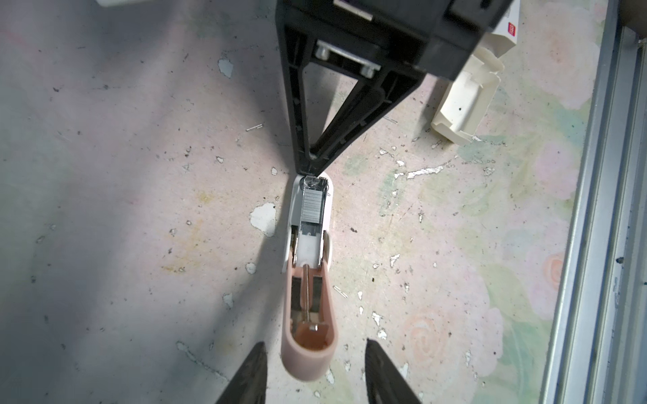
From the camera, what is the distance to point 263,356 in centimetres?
8.5

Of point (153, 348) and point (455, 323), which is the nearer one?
point (153, 348)

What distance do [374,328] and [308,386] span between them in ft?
0.187

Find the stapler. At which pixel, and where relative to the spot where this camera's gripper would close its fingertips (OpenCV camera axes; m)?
(307, 266), offset (-0.004, -0.025, 0.038)

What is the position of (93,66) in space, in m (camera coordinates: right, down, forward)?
(-0.135, -0.088, 0.139)

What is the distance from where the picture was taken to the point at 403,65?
3.23 inches

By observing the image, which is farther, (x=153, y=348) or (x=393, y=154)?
(x=393, y=154)

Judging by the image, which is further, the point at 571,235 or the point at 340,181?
the point at 571,235

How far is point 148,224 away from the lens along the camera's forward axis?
5.47 inches

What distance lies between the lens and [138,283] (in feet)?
0.446

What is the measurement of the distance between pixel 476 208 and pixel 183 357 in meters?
0.233

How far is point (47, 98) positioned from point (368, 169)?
7.94 inches

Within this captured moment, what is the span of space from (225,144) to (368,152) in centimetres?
10.1

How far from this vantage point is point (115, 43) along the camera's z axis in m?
0.142

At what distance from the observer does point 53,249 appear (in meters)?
0.129

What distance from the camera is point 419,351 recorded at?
168mm

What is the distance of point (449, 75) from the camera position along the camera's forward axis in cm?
7.5

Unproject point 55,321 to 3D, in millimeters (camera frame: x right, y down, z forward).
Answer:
(-146, 53, 127)
